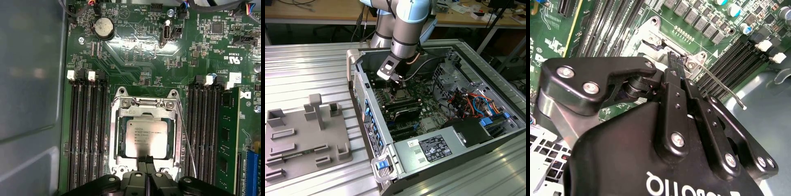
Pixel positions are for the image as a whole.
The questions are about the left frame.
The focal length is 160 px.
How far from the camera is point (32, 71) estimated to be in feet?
0.395

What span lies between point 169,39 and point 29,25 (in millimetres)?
129

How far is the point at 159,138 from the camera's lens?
0.165 m

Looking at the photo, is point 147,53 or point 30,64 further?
point 147,53

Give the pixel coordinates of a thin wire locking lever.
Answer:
[186, 135]

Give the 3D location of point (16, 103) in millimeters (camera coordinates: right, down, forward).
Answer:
(-75, 2, 105)

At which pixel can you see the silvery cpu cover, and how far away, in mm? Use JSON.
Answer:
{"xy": [145, 109], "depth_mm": 166}

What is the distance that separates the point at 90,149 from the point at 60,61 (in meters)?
0.098

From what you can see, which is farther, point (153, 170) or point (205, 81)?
point (205, 81)

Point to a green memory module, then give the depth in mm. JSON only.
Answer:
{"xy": [226, 138], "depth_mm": 155}

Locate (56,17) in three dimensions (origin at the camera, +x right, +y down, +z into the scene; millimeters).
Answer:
(-70, -80, 154)

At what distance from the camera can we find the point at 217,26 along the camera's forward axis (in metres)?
0.174

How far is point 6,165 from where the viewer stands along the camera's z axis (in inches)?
3.95

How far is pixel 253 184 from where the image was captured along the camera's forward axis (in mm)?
166

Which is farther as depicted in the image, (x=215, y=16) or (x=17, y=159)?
(x=215, y=16)

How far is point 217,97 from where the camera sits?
0.553 ft

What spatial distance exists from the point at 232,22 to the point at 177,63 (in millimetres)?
76

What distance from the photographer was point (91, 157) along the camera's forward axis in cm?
17.1

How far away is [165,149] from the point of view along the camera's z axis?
6.52 inches

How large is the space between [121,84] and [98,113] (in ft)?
0.129
